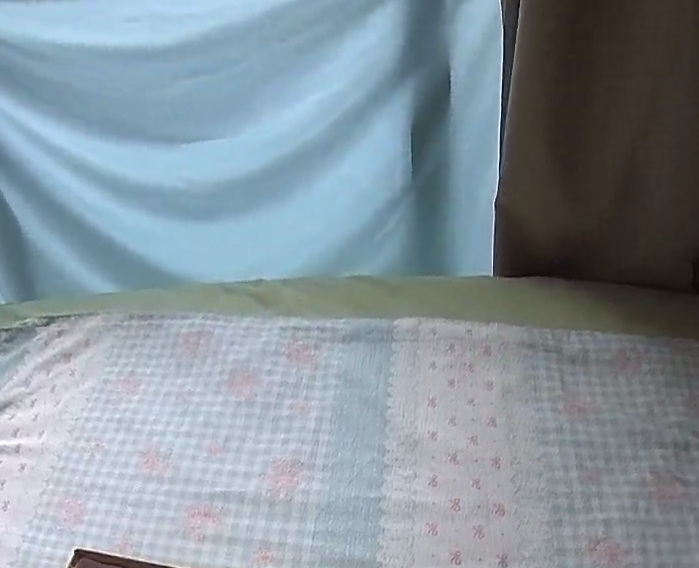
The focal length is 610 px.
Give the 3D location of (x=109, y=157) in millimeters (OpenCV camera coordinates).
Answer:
(-469, -269, 1133)

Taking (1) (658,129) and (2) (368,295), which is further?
(2) (368,295)

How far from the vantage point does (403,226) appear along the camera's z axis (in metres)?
1.179

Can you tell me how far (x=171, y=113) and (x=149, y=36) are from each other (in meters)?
0.158

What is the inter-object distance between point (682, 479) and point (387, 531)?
1.147 ft

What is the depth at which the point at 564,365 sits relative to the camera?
30.09 inches

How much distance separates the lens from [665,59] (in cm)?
69.2

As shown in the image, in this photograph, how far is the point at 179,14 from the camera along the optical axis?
0.969 metres

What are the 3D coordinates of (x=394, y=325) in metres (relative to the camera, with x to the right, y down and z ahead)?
(0.063, 0.058, 0.857)

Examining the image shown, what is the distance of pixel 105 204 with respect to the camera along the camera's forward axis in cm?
119.6

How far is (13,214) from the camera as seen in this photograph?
1220mm

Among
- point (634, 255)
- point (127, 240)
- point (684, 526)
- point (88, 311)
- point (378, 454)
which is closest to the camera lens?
point (684, 526)

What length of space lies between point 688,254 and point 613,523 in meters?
0.483

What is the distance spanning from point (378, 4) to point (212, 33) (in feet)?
0.931

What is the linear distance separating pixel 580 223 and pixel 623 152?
139 millimetres

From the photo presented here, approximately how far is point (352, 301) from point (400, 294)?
0.239 feet

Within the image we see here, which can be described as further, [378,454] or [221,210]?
[221,210]

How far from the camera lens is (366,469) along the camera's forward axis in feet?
2.178

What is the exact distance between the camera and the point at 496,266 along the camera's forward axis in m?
1.007

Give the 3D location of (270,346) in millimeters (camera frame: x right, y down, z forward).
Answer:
(-110, 87, 849)

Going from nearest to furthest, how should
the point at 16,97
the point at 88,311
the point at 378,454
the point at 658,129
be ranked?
the point at 378,454
the point at 658,129
the point at 88,311
the point at 16,97

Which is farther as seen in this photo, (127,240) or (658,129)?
(127,240)

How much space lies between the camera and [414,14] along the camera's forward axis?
946mm
